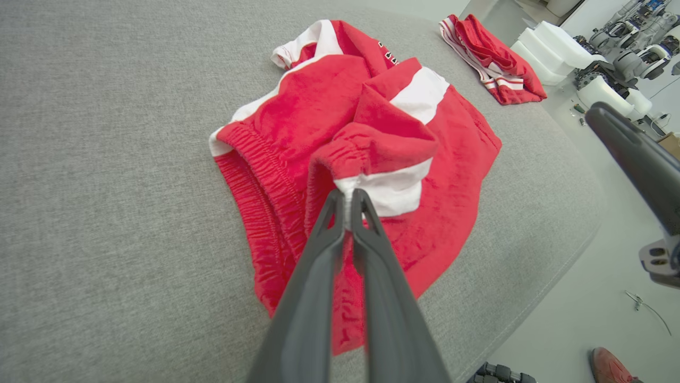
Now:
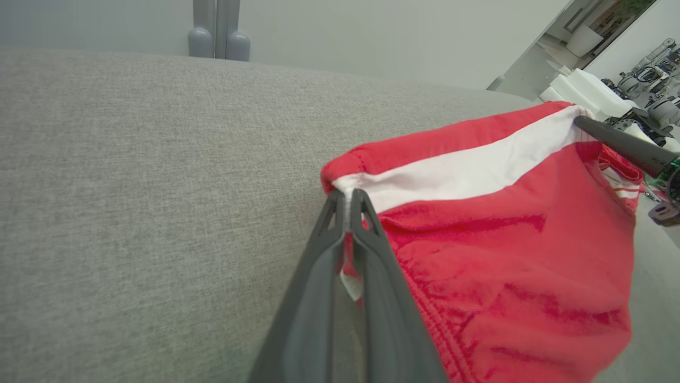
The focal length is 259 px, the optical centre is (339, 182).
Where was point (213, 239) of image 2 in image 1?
[125, 43]
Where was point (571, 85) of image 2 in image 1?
[538, 38]
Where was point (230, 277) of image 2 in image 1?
[134, 59]
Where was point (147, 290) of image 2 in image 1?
[82, 57]
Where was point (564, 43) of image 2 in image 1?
[544, 3]
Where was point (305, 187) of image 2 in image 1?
[196, 31]
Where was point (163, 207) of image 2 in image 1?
[95, 27]
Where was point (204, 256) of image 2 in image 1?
[118, 49]
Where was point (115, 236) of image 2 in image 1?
[65, 35]
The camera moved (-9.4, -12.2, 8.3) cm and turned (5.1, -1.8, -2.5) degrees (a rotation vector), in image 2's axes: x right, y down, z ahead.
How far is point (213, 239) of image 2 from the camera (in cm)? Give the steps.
In image 1: (125, 43)
Lens distortion: too large to triangulate
Depth: about 12.1 cm
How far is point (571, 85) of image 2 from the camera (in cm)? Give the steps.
In image 1: (538, 38)
Lens distortion: too large to triangulate
Depth: about 162.6 cm
